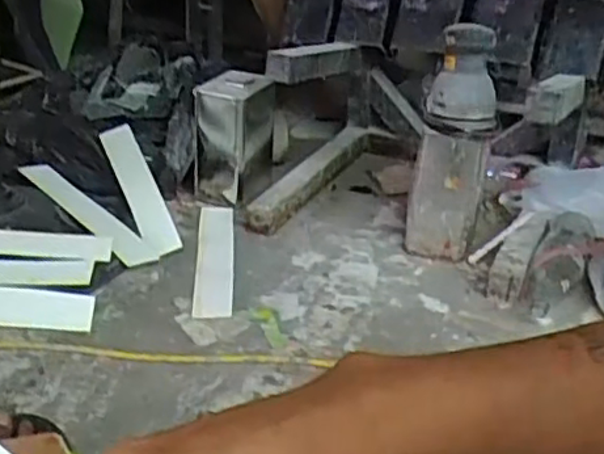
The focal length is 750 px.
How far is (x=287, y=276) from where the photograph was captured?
1.282m

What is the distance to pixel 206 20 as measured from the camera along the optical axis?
214.7 centimetres

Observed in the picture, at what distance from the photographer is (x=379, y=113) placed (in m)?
1.731

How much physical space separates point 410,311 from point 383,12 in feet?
2.272

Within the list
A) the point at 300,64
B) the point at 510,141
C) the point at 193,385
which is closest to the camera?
the point at 193,385

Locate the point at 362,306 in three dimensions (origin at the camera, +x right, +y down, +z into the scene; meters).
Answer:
(0.096, 0.126, 1.202)

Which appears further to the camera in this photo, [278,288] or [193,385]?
[278,288]

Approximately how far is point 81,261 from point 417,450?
3.346 feet

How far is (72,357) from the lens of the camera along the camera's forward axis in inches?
41.78

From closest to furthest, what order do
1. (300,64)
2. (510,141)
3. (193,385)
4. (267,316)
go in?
(193,385) < (267,316) < (300,64) < (510,141)

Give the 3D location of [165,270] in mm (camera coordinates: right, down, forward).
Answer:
(-228, 73, 1254)

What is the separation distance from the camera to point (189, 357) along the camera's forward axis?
1070mm

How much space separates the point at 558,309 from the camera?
1184 millimetres

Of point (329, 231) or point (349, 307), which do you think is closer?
point (349, 307)

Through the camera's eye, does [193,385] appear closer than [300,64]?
Yes

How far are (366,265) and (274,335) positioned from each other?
0.256 meters

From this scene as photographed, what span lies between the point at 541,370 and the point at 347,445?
0.287ft

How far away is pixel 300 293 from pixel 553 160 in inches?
25.72

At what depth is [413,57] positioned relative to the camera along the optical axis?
1.695 m

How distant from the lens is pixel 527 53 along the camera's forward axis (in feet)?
4.577

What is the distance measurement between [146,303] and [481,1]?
2.745ft

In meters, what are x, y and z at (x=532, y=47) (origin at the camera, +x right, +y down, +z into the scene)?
(0.426, -0.331, 1.397)

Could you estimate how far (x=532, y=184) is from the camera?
1.461 meters
